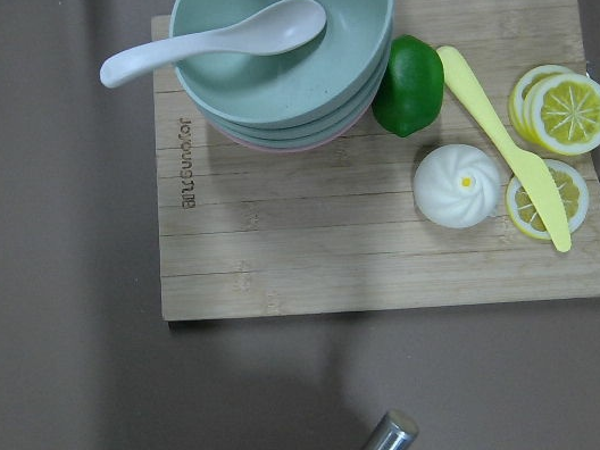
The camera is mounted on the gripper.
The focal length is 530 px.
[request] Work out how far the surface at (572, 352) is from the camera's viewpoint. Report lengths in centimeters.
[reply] 39.3
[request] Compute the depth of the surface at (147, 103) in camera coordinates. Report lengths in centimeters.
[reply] 41.3
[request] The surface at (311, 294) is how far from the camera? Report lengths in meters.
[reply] 0.389
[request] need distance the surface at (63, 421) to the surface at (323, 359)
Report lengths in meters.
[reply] 0.203
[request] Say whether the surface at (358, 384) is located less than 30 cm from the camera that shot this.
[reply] no
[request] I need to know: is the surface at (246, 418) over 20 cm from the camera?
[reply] yes
